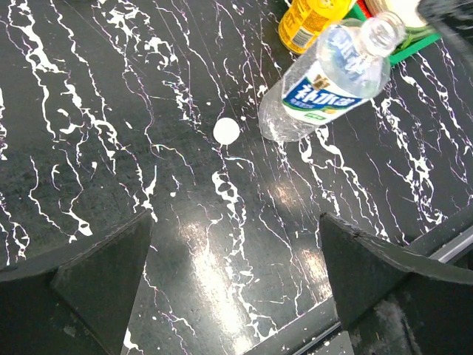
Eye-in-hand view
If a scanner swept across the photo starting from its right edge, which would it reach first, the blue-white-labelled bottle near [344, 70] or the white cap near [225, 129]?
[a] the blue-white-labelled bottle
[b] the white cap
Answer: [a] the blue-white-labelled bottle
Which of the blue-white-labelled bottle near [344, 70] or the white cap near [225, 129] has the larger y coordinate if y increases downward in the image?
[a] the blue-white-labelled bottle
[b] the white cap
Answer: [b] the white cap
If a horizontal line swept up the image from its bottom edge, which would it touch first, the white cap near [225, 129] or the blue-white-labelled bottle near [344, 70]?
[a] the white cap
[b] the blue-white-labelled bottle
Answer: [a] the white cap
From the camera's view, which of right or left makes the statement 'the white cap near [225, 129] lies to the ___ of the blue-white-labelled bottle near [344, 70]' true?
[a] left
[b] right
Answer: [a] left
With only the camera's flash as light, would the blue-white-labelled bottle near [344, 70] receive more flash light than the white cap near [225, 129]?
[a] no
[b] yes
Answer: [b] yes
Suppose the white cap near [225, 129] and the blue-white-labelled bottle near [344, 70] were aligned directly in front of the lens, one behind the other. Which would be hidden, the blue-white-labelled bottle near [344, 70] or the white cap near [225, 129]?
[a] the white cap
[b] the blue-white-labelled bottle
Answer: [a] the white cap
